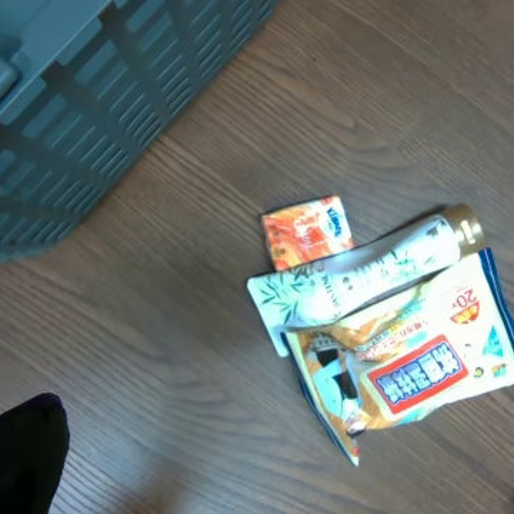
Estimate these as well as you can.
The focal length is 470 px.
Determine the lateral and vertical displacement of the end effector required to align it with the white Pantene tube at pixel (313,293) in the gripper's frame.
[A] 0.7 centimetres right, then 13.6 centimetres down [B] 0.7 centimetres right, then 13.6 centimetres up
[A]
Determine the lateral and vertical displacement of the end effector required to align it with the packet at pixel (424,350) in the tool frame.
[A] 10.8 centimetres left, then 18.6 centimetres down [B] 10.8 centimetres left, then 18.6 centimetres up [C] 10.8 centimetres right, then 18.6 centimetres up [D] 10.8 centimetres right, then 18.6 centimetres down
[D]
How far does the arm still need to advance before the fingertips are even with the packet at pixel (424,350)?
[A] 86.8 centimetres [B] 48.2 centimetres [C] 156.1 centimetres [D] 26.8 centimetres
[D]
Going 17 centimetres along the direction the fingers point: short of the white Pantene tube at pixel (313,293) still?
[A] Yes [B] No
[A]
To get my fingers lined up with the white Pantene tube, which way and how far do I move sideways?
0.7 centimetres right.
